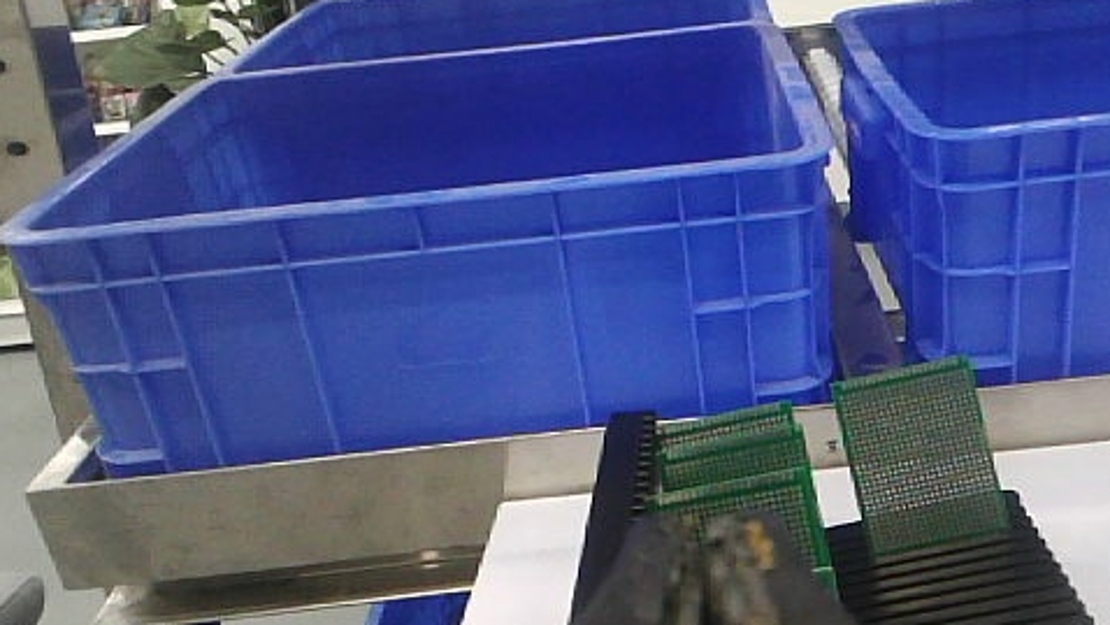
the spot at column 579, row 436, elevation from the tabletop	0.032 m
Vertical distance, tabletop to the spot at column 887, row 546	0.032 m
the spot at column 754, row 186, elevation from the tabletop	0.161 m
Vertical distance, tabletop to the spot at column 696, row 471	0.081 m
